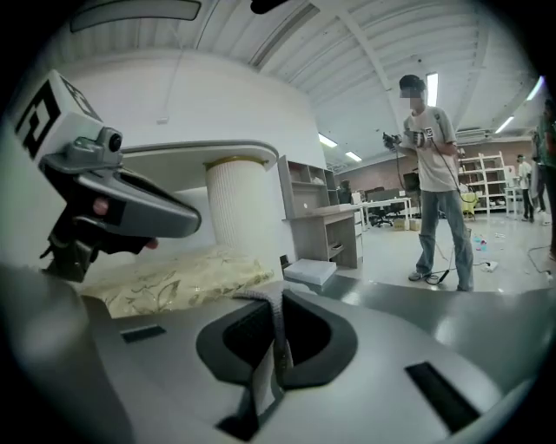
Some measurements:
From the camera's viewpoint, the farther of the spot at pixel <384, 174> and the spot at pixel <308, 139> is the spot at pixel <384, 174>.
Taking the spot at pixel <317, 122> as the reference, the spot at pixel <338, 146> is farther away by 1.28 metres.
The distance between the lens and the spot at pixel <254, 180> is 0.51 metres.
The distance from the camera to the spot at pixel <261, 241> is 0.54 metres.
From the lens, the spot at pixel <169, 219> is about 0.08 metres away.
